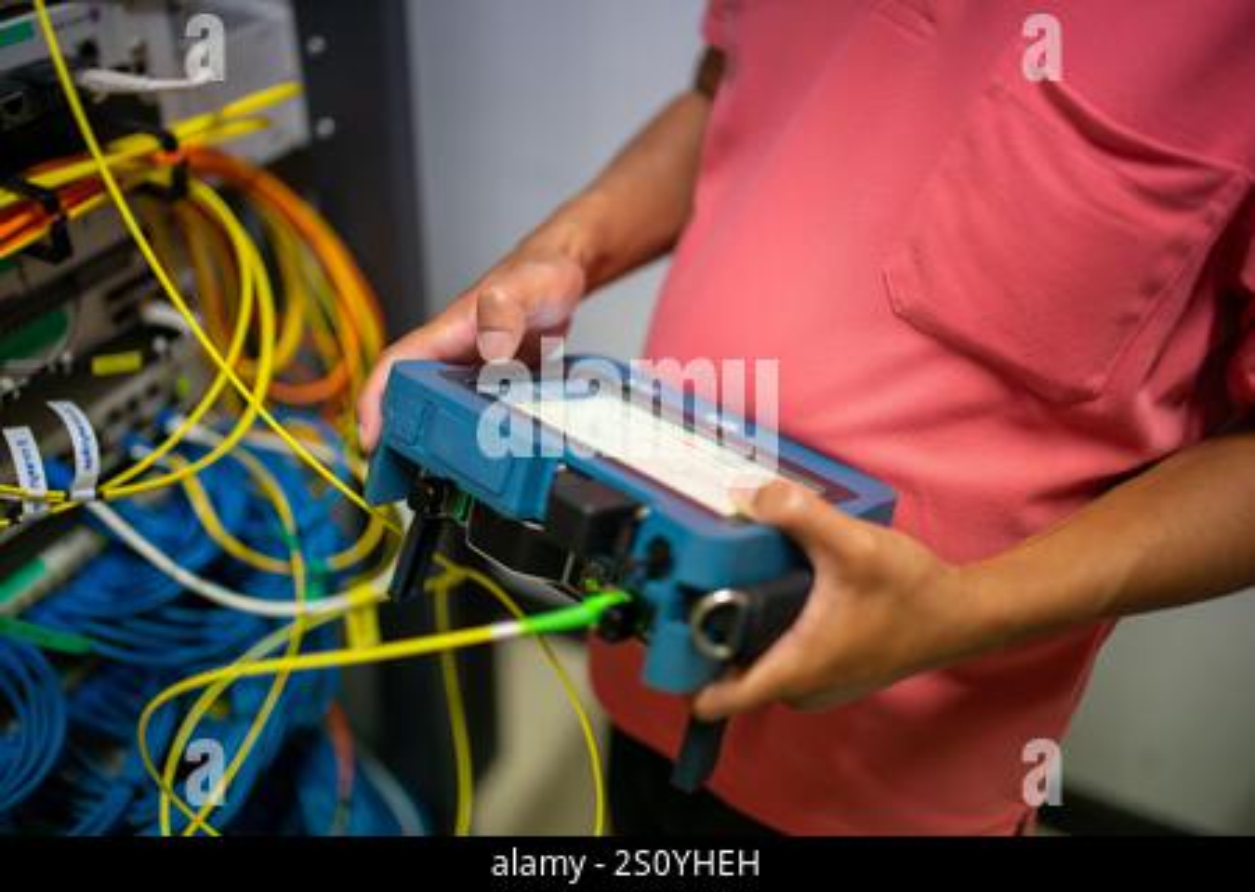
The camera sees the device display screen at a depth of 775mm.
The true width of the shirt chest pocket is 148mm.
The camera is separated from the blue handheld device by 713mm.
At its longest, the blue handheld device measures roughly 209mm.
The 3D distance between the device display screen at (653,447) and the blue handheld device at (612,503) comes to 70mm.
